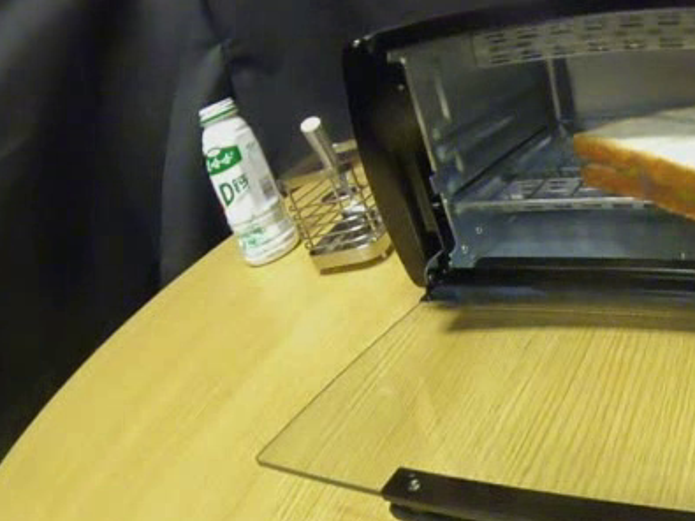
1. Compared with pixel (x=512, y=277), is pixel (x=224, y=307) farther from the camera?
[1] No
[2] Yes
2
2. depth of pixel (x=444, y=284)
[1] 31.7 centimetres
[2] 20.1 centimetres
1
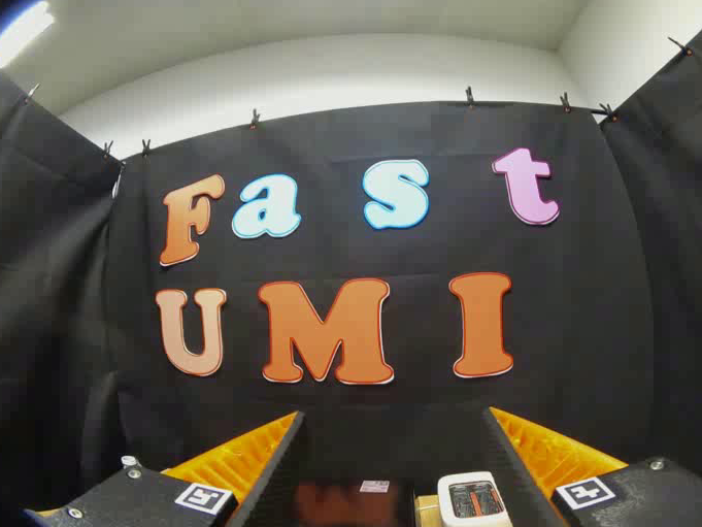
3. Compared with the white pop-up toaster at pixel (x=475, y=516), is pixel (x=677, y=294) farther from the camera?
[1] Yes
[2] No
1
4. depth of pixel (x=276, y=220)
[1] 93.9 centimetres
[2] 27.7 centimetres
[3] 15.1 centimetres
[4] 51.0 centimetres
1
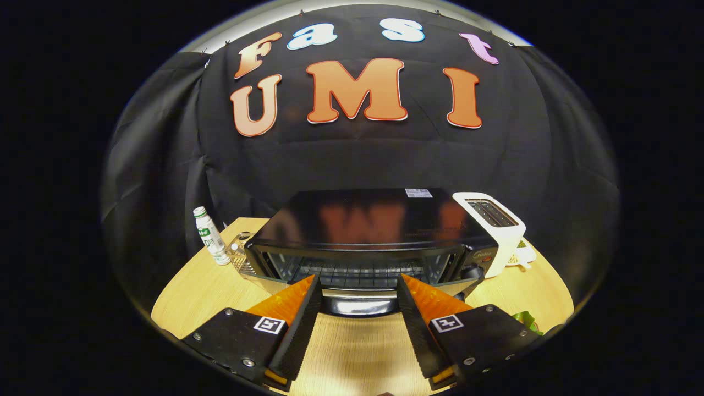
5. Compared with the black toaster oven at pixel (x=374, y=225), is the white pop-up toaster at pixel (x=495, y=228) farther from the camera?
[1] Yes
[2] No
1
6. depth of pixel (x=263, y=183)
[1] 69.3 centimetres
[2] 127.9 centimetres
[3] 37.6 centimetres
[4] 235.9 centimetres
1
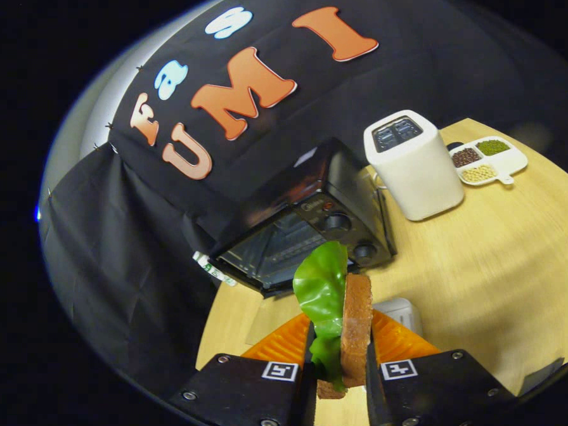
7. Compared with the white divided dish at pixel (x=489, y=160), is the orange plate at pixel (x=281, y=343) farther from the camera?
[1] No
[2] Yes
1
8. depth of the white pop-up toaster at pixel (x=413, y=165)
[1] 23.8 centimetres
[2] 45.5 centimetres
1
